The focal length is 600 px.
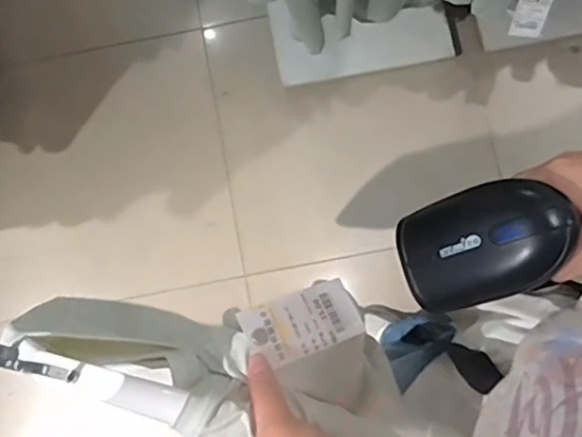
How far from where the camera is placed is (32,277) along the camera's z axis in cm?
134.6

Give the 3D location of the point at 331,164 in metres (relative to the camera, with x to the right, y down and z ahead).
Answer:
(0.095, -0.126, 1.395)

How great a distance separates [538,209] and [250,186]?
3.563 feet

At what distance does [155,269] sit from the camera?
1351mm

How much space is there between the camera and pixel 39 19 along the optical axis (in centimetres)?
146.1

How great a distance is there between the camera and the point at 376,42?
136.3 centimetres

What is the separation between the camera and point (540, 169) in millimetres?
342

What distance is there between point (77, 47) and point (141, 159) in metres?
0.359

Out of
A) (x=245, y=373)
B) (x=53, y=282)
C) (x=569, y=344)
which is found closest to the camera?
(x=569, y=344)

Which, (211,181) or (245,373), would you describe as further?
(211,181)

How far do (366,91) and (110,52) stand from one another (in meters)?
0.620

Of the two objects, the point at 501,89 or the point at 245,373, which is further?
the point at 501,89

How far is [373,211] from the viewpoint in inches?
53.52

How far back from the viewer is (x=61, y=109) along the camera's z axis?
4.642 feet

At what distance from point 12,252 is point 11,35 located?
53.1 cm

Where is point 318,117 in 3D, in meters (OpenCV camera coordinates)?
(0.065, -0.237, 1.405)

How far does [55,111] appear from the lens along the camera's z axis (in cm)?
141.7

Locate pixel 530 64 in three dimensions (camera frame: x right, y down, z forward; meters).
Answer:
(0.572, -0.367, 1.430)

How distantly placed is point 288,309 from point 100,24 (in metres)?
1.288

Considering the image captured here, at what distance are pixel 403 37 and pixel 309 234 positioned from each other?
49.6 cm

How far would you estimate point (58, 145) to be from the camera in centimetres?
140.3

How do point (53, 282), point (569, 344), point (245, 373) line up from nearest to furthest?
point (569, 344) < point (245, 373) < point (53, 282)
